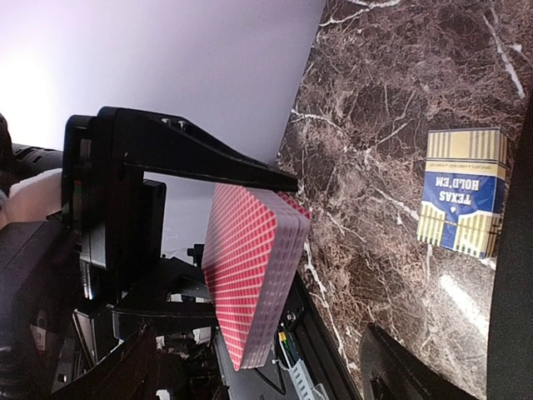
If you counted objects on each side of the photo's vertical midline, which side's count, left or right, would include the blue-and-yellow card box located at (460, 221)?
Right.
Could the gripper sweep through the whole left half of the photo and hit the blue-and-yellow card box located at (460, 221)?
No.
